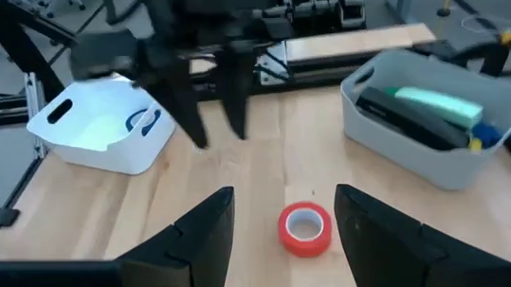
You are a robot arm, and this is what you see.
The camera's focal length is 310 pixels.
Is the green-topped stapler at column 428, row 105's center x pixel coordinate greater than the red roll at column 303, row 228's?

yes

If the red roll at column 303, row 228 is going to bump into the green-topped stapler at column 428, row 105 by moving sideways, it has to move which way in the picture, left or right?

right

